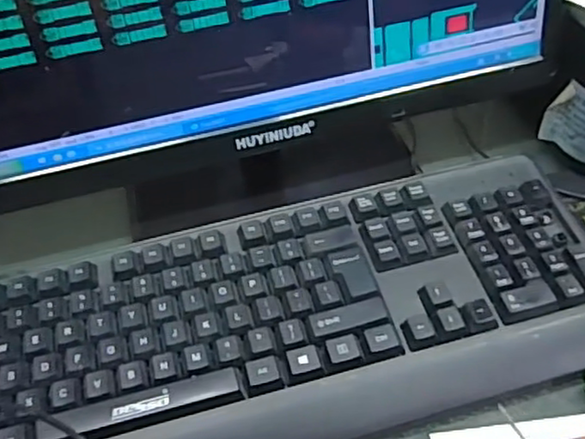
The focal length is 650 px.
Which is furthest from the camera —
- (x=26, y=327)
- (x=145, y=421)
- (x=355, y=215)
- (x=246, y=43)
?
(x=246, y=43)

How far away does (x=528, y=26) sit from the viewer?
0.458 m

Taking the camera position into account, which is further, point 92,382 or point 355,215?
point 355,215

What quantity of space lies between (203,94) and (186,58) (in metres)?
0.042

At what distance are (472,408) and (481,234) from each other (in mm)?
111

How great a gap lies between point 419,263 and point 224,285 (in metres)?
0.126

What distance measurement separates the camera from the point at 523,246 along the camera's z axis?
0.420 meters

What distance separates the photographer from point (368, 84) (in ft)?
1.490

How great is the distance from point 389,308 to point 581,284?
0.120 m

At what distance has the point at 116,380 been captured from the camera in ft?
1.230

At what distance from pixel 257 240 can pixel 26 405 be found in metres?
0.168

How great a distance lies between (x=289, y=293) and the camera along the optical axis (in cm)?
40.4

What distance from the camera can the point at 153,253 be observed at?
42.5cm

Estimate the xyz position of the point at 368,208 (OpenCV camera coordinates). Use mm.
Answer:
(52, -8, 444)

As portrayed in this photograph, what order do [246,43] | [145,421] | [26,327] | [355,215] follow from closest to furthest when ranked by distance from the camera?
[145,421] < [26,327] < [355,215] < [246,43]

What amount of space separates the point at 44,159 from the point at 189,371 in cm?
17.3

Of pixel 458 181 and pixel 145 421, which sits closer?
pixel 145 421

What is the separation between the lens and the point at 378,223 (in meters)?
0.436

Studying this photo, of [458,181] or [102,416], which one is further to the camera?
[458,181]

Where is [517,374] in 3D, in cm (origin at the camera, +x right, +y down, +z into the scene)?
(13.3, 9.2, 38.6)

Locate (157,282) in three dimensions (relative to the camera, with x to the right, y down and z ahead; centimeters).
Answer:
(-8.5, 3.9, 41.3)

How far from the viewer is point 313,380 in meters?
0.377

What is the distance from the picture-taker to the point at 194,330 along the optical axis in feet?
1.284
